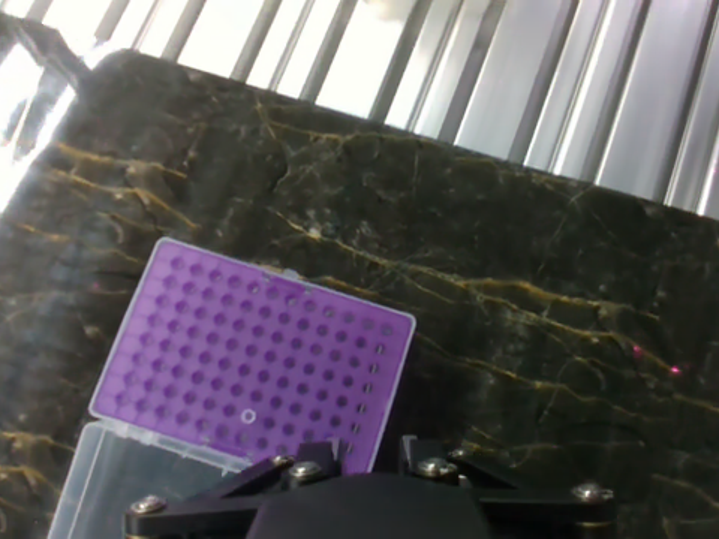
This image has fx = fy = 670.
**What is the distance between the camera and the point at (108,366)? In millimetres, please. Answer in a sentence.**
The point at (108,366) sits 297 mm from the camera.

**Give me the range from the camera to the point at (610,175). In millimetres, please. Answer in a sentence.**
In camera coordinates, the point at (610,175) has a depth of 367 mm.

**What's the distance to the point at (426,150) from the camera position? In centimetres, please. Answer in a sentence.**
From where the picture was taken, the point at (426,150) is about 36.8 cm away.

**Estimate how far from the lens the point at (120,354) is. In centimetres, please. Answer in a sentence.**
The point at (120,354) appears at a camera distance of 29.9 cm.

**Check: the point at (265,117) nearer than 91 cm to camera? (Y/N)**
Y

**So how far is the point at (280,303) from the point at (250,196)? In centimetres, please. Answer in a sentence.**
A string stretched from the point at (280,303) to the point at (250,196) would measure 8.2 cm.

